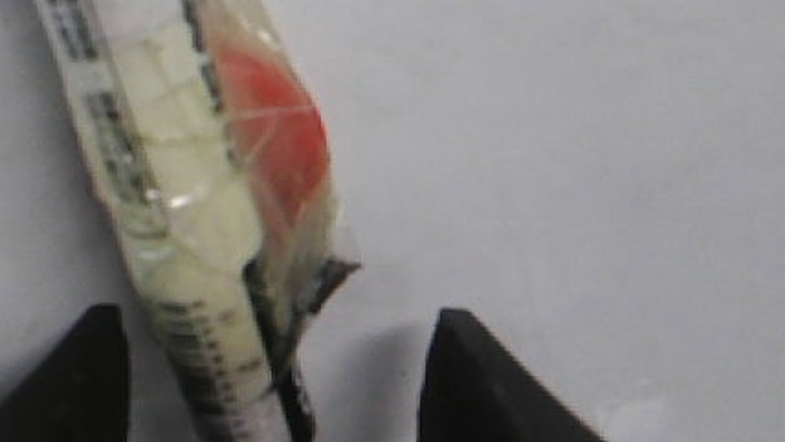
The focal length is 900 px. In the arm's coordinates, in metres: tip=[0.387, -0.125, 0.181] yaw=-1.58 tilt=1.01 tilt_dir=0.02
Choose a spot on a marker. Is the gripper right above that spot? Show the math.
Marker: at (197, 123)
Where the gripper would land: (275, 371)
Error right in the image ~ -0.008 m
Error up in the image ~ 0.011 m
Image right, in the arm's axes = (cos(yaw), sin(yaw)) = (cos(-1.58), sin(-1.58)) = (-0.009, -1.000)
Image up, in the arm's axes = (-sin(yaw), cos(yaw)) = (1.000, -0.009)
Move = error right * image right + error up * image up = -0.008 * (-0.009, -1.000) + 0.011 * (1.000, -0.009) = (0.011, 0.008) m
Goal = tip + move = (0.387, -0.125) + (0.011, 0.008) = (0.398, -0.117) m
Length of the move = sqrt(0.011**2 + 0.008**2) = 0.014 m
Lined up (within 0.02 m)? 0.014 < 0.02, so yes
